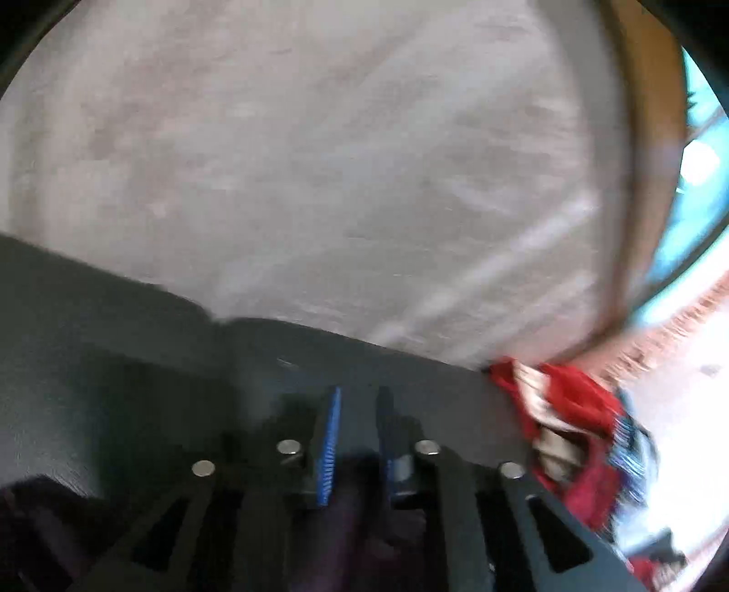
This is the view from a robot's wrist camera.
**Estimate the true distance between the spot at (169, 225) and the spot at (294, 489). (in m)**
0.147 m

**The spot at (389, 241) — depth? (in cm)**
18.3 cm

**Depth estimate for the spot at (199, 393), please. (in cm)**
12.0 cm

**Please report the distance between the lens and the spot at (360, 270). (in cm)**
19.9 cm

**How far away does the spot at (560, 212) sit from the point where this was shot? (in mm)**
181 mm

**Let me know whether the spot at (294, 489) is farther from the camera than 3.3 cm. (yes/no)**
yes

